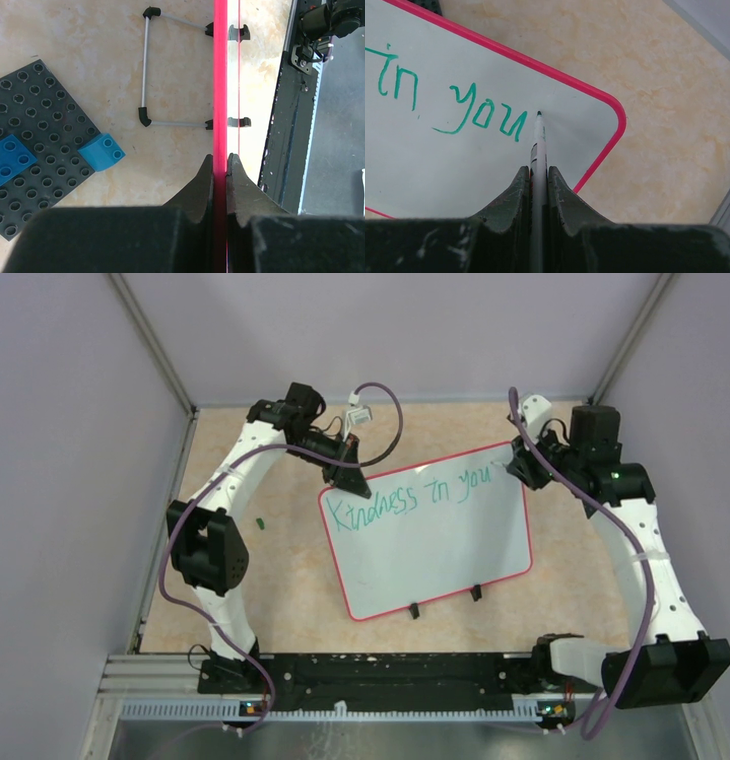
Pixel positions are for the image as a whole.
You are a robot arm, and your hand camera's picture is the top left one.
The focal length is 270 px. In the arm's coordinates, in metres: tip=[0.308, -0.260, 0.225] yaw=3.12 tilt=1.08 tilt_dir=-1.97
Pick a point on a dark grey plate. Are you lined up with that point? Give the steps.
Dark grey plate: pixel (34, 125)
Spot straight below the gripper: (122, 154)
Error right in the picture ≈ -0.091 m
Error up in the picture ≈ 0.029 m
Picture right, in the arm's axes = (cos(yaw), sin(yaw)) = (cos(3.12), sin(3.12)) = (-1.000, 0.022)
Picture up, in the arm's axes = (-sin(yaw), cos(yaw)) = (-0.022, -1.000)
Move = error right · picture right + error up · picture up = -0.091 · (-1.000, 0.022) + 0.029 · (-0.022, -1.000) = (0.090, -0.031) m
Target = tip + move = (0.308, -0.260) + (0.090, -0.031) = (0.398, -0.291) m
Distance to move = √(0.090² + (-0.031)²) = 0.095 m
Lined up (within 0.02 m)? 0.095 ≥ 0.02, so no
